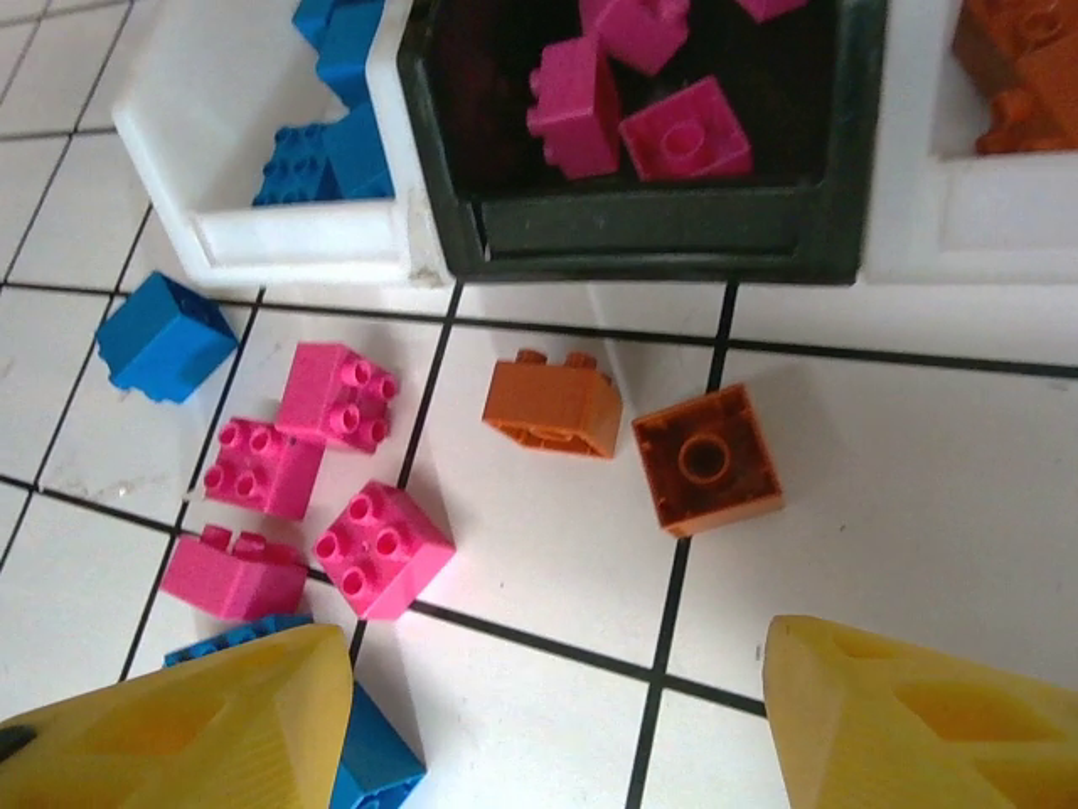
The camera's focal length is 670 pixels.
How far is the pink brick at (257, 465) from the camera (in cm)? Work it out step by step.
True size ≈ 3.7 cm
Opposite edges: (219, 455), (314, 482)
Size in the image = √((314 − 219)² + (482 − 455)²) = 99 px
Depth = focal length × true size ÷ size in the image = 670 × 3.7 ÷ 99 = 25.0 cm
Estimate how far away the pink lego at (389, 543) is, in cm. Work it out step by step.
True size ≈ 3.4 cm
Opposite edges: (342, 591), (422, 511)
Size in the image = √((422 − 342)² + (591 − 511)²) = 113 px
Depth = focal length × true size ÷ size in the image = 670 × 3.4 ÷ 113 = 20.2 cm
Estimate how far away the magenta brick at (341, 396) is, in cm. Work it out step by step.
True size ≈ 3.7 cm
Opposite edges: (286, 381), (389, 410)
Size in the image = √((389 − 286)² + (410 − 381)²) = 107 px
Depth = focal length × true size ÷ size in the image = 670 × 3.7 ÷ 107 = 23.2 cm
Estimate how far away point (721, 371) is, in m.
0.202
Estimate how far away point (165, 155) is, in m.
0.242
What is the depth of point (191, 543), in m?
0.220
